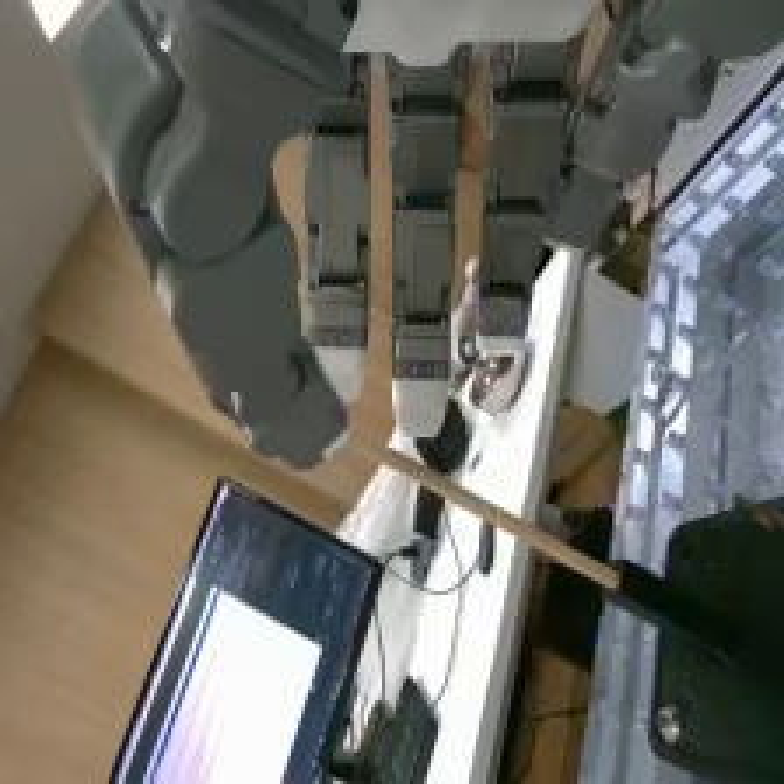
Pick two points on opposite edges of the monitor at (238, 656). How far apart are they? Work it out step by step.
True span ≈ 33.0 cm
Opposite edges: (164, 629), (348, 697)
Span in the image = √((348 - 164)² + (697 - 629)²) = 196 px
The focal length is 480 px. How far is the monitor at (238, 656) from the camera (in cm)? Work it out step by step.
Distance = focal length × true span / span in the image = 480 × 33.0 / 196 = 80.8 cm
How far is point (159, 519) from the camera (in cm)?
237.8
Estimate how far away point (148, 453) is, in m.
2.447
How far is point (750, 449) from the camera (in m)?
0.194
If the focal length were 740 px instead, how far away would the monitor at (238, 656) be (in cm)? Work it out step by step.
Distance = focal length × true span / span in the image = 740 × 33.0 / 196 = 124.6 cm
